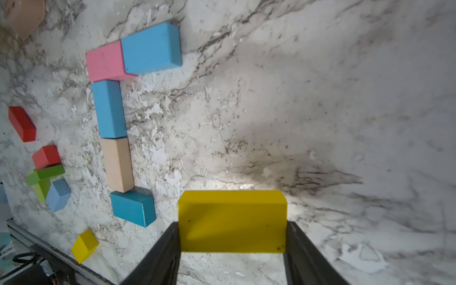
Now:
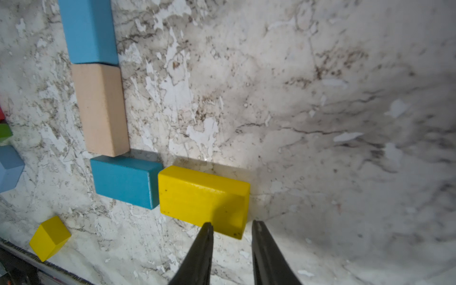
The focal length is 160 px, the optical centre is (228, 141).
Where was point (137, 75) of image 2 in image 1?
[137, 143]
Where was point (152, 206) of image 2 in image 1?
[145, 225]
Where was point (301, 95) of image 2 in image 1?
[220, 161]
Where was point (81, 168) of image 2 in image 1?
[105, 197]
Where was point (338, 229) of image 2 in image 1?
hidden
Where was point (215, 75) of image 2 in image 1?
[177, 146]
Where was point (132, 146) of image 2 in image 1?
[135, 184]
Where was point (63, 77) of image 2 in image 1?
[96, 139]
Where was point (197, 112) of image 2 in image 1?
[170, 166]
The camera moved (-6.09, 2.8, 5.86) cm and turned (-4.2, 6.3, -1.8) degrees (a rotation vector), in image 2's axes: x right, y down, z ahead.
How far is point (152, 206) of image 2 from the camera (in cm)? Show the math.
In image 1: (145, 225)
Lens distortion: small, but non-square pixels can throw off triangulation
Estimated depth ≈ 11.6 cm
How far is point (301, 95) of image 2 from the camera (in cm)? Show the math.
In image 1: (220, 161)
Lens distortion: small
Corrected for the turn = (220, 161) rotated by (4.2, -6.3, 1.8) degrees = (202, 149)
Shift in x = 202 - 301 = -99 px
Pixels from centre = 202 - 228 = -26 px
Depth = (focal length × move right - pixels from centre × move ahead) / shift = (160 × (-6.09) - (-26) × 5.86) / (-99) = (-974.4 - (-152.36)) / (-99) = -822.04 / (-99) = 8.3 cm
